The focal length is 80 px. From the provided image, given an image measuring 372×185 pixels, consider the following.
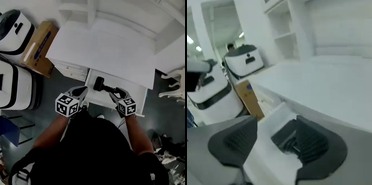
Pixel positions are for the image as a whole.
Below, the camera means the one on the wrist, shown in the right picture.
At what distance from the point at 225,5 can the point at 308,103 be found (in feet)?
9.694

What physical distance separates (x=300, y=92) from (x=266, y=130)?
0.226 metres

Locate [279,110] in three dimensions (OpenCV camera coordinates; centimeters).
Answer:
(0.0, 8.3, 39.5)

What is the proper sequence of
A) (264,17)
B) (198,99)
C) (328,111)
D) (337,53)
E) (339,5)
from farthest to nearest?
(264,17) → (198,99) → (337,53) → (339,5) → (328,111)

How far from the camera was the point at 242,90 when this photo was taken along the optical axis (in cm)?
90.0

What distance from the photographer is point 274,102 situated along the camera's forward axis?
1.616ft

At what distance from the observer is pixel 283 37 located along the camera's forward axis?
2.416ft

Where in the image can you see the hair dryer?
[286, 138]

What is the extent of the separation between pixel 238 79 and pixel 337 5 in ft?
4.599

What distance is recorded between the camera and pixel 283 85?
447 mm

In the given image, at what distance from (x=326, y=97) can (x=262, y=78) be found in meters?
0.433

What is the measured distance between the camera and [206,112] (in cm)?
76.9

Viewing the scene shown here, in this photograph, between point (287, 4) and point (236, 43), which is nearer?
point (287, 4)

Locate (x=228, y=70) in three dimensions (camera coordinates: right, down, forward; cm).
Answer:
(-80.1, -31.4, 116.4)

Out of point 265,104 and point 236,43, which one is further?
point 236,43

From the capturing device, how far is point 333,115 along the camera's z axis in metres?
0.240

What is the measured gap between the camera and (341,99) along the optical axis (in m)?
0.273

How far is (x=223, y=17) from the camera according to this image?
1.823 m
